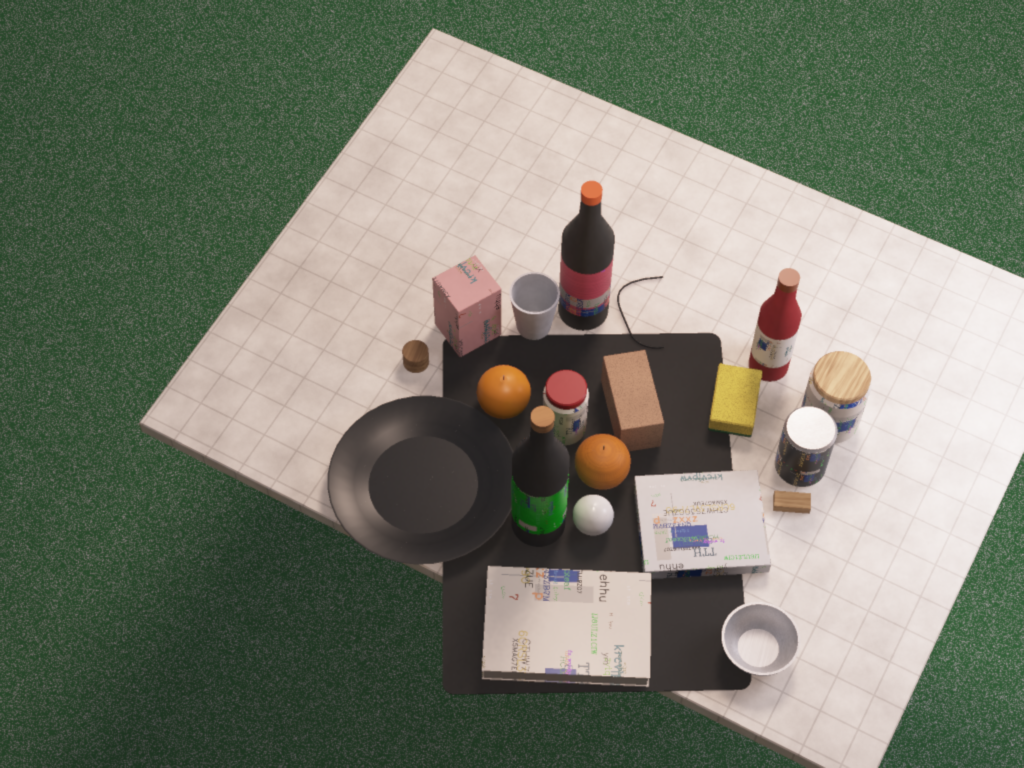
What's the distance from my viewpoint to point <635, 457>, in feet? Tell me briefly.

The depth is 8.8 ft.

Camera-to-cylinder at <415, 356> range, in feet? Tell me briefly.

8.9 ft.

Give me the range from the camera to the plate at <421, 479>. I need it in feet. Tell me briefly.

About 8.7 ft from the camera.

Tell me if the bottle at <777, 328> is nearer to the camera than 5 ft. (yes/no)

No

Along the viewing direction, how far away is the box at <467, 305>, in feet? Tell me briefly.

Around 8.7 ft.

Tell me how far into the scene point <710, 417> sits, measured from the camera. I need it in feet. Tell me briefly.

About 8.7 ft from the camera.

What's the z-distance of point <810, 735> from the camera, in feet? Tell me briefly.

About 8.1 ft from the camera.

Point <141, 343> farther than point <749, 629> by, in feet? Tell me briefly.

It's 3.7 ft deeper.

